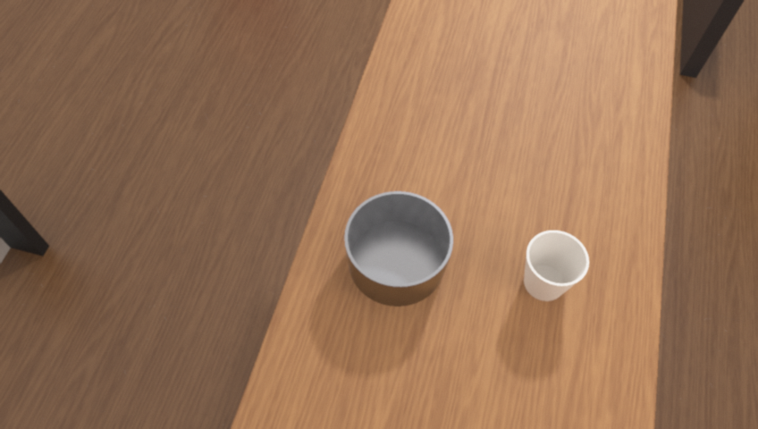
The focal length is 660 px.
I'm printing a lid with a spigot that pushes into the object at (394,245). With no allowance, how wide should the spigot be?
~14 centimeters
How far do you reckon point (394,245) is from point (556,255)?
~23 centimeters
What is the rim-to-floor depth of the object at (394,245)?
~7 centimeters
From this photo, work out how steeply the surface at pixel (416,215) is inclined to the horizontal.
~86°
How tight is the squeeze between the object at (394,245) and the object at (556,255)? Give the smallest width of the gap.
~10 centimeters
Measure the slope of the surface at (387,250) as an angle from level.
~0°
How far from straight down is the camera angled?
~31°
